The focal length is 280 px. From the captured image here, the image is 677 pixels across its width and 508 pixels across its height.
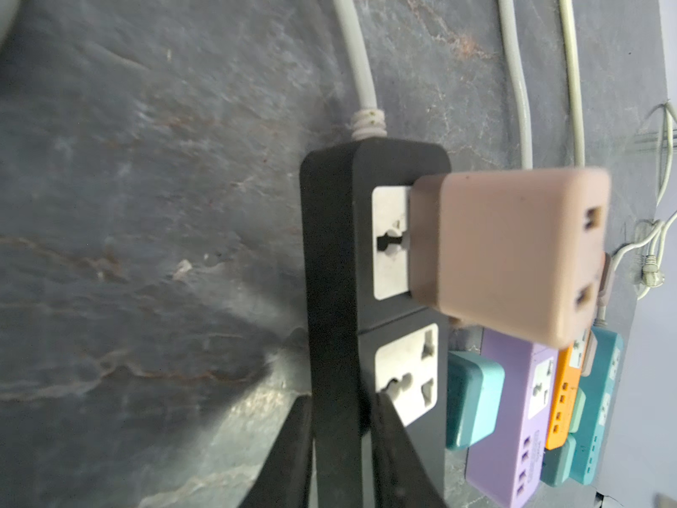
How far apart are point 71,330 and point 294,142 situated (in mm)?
83

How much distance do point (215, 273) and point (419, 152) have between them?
77 mm

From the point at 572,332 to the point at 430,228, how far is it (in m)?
0.042

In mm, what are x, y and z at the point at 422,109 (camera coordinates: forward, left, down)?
(140, -42, -67)

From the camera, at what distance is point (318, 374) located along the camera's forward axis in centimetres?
10.8

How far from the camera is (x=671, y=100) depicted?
562 millimetres

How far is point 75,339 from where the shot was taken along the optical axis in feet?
0.241

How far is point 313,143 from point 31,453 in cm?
11.5

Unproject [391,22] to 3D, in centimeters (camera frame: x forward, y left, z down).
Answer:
(12.3, -2.3, -9.4)

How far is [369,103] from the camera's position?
104mm

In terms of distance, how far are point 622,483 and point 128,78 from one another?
2.958ft

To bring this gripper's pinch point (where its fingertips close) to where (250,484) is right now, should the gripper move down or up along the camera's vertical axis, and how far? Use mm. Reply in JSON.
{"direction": "down", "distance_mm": 31}

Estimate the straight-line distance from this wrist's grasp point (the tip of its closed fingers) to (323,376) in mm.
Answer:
14

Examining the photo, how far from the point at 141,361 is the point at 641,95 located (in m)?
0.628

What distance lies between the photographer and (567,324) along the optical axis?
0.217ft

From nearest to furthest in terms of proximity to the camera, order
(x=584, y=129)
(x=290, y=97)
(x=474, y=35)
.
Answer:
(x=290, y=97), (x=474, y=35), (x=584, y=129)

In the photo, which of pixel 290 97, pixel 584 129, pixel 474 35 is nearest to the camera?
pixel 290 97

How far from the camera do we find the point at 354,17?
0.095 meters

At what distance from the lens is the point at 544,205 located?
0.063 metres

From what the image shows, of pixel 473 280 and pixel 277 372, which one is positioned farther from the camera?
pixel 277 372

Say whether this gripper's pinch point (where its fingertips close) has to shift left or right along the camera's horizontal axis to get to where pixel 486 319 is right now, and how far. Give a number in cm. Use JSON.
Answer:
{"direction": "right", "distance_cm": 4.2}

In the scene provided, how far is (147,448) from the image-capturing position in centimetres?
8.6

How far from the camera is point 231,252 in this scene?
0.310ft

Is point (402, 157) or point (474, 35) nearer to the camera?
point (402, 157)

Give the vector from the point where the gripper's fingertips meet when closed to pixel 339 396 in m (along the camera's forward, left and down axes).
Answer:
(0.005, -0.002, -0.003)

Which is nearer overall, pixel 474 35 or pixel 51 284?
pixel 51 284

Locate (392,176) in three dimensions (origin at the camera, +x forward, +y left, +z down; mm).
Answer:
(90, -17, -23)
